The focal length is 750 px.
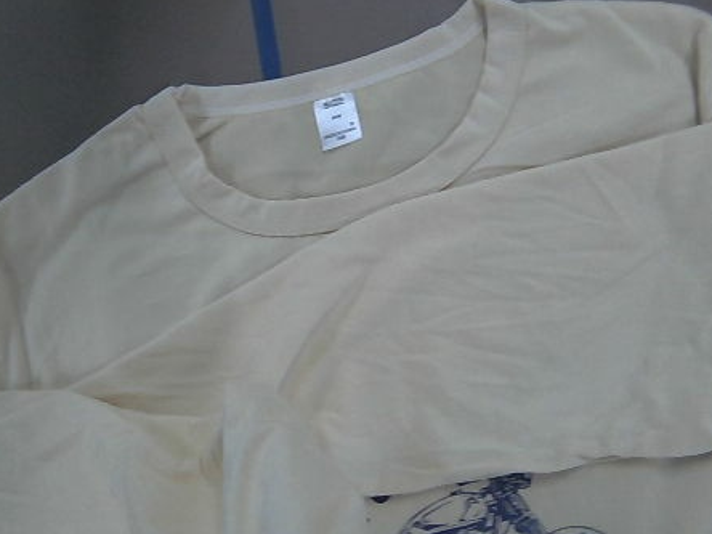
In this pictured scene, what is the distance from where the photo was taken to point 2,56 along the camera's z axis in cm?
39.7

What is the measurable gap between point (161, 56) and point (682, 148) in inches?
10.24

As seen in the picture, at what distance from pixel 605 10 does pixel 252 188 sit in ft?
0.63

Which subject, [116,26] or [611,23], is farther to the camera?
[116,26]

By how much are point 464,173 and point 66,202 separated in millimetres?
202

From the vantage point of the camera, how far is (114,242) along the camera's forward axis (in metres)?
0.38

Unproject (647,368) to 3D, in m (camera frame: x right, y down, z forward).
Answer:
(0.133, 0.047, 0.346)

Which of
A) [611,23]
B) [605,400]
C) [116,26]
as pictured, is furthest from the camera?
[116,26]

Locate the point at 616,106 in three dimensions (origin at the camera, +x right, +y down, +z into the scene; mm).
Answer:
(124, -76, 365)

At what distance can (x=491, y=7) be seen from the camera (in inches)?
14.74

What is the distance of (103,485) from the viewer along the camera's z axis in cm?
35.5

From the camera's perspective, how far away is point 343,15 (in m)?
0.38

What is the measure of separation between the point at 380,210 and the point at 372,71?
2.79 inches

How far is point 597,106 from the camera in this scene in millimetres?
365

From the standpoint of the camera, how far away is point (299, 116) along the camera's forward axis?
37.8 centimetres

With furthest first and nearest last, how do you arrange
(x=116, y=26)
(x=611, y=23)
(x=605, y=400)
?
(x=116, y=26)
(x=611, y=23)
(x=605, y=400)

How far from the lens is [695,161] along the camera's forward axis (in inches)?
14.01

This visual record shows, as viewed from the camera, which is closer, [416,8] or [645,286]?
[645,286]

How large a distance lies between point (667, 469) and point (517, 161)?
6.24 inches

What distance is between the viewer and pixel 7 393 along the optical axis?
37.0 centimetres

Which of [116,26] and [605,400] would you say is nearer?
[605,400]

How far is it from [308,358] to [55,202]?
6.09 inches

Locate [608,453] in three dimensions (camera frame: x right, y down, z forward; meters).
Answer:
(0.115, 0.085, 0.342)
